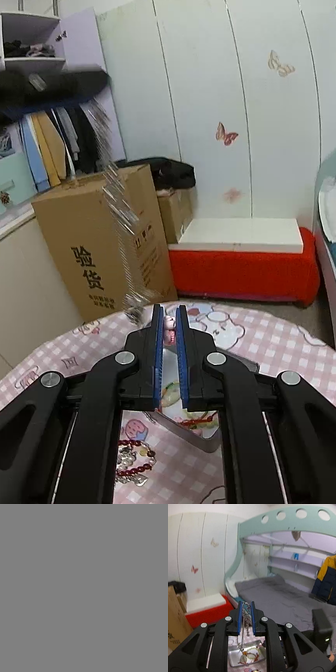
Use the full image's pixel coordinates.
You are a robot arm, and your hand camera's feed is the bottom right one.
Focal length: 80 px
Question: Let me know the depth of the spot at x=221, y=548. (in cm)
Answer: About 109 centimeters from the camera.

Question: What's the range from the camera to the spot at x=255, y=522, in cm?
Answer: Estimated at 78 centimeters.

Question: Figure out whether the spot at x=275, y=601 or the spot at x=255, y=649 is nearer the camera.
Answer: Pretty sure it's the spot at x=255, y=649.

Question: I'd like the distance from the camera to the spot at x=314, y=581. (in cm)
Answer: 116 centimeters.

